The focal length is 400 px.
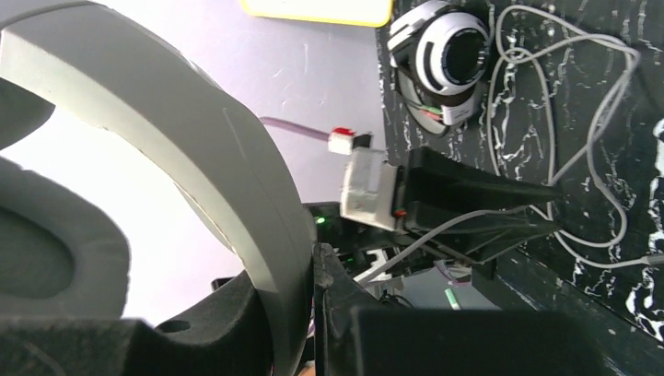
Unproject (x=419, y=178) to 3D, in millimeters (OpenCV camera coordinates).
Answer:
(72, -8, 336)

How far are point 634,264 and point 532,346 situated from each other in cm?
45.8

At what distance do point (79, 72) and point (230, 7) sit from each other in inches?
29.73

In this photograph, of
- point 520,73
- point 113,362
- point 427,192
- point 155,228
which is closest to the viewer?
point 113,362

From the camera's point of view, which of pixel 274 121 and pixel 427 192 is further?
pixel 274 121

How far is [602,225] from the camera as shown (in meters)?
0.425

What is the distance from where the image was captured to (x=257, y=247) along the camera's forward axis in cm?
9.2

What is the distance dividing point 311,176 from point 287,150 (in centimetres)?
8.5

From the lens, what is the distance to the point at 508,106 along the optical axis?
514mm

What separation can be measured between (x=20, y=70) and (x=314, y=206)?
307 millimetres

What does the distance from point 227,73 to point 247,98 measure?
0.202 feet

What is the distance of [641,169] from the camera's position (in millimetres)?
373

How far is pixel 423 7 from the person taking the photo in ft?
1.714

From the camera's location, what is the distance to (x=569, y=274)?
1.587 ft

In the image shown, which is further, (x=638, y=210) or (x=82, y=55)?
(x=638, y=210)

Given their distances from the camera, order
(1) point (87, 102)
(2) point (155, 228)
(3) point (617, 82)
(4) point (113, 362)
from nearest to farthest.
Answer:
(4) point (113, 362), (1) point (87, 102), (3) point (617, 82), (2) point (155, 228)

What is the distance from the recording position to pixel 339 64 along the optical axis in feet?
2.773

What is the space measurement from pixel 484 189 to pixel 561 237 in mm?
216

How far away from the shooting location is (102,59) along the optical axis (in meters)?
0.078

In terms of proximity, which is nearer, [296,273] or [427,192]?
[296,273]

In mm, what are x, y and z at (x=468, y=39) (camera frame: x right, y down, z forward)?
(161, -176, 485)

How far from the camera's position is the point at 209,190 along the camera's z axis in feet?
0.278

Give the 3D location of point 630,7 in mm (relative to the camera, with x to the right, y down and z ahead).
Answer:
(252, -152, 350)
